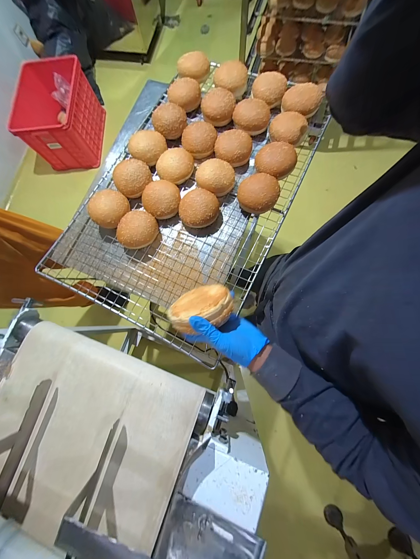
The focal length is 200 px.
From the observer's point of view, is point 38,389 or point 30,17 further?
point 30,17

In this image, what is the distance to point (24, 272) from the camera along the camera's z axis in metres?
0.708

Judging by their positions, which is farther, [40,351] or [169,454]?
[40,351]

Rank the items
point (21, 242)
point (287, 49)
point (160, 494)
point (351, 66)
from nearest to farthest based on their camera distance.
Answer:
point (351, 66)
point (160, 494)
point (21, 242)
point (287, 49)

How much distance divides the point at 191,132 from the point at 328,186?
4.460ft

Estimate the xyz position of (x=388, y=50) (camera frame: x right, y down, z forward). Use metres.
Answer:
(0.154, -0.199, 0.181)

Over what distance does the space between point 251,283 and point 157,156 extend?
0.455 metres

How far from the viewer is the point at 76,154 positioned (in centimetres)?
147.0

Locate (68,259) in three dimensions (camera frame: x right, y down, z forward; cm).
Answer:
(-41.4, -5.8, 58.2)

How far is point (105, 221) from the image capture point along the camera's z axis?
53.2cm

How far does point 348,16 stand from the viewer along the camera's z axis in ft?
3.153

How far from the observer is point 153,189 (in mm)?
541

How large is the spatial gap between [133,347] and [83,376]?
907 millimetres

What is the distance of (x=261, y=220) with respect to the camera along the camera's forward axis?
55.1 cm

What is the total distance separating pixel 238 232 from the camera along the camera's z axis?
0.557 m

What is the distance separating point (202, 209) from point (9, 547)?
64.6 centimetres

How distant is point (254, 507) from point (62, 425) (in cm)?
35.6

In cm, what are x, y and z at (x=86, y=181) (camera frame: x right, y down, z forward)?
(-94.5, -74.9, 152.1)

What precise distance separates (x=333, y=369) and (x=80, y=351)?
44.0cm

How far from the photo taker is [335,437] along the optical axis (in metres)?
0.278

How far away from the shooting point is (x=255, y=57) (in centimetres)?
116.1

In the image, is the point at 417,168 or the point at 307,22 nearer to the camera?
the point at 417,168

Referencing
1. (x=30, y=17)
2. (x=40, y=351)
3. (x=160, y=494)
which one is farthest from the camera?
(x=30, y=17)
